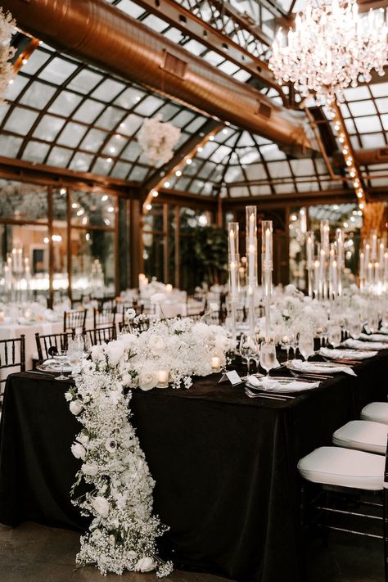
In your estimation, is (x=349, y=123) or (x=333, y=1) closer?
(x=333, y=1)

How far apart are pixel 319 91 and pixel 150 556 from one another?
6.21 m

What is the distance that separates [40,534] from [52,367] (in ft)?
3.35

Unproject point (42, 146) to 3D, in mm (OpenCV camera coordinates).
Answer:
(-2769, -2641, 11406)

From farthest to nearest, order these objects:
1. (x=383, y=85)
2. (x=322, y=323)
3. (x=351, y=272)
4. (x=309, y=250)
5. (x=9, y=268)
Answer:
(x=351, y=272), (x=383, y=85), (x=9, y=268), (x=309, y=250), (x=322, y=323)

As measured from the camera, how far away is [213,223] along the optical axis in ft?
58.2

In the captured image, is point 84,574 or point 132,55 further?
point 132,55

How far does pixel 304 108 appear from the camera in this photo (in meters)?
12.2

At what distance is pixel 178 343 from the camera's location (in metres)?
3.61

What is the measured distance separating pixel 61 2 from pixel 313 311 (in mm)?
3542

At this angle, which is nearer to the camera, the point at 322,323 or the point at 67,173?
the point at 322,323

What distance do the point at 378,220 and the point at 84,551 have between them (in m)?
13.7

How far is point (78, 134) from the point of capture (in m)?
12.0

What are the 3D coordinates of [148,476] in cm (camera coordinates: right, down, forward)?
(-24, 100, 334)

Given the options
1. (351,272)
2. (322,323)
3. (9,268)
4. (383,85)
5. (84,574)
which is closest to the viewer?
(84,574)

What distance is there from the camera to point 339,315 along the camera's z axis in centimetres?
568

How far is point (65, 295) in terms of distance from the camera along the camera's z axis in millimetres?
12211

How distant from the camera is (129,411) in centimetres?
333

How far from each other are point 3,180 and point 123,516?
877cm

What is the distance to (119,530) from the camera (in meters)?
3.28

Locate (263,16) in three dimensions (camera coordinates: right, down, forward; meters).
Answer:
(1.20, -4.70, 10.66)

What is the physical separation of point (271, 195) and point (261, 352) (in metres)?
13.9

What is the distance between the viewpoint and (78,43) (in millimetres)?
6094
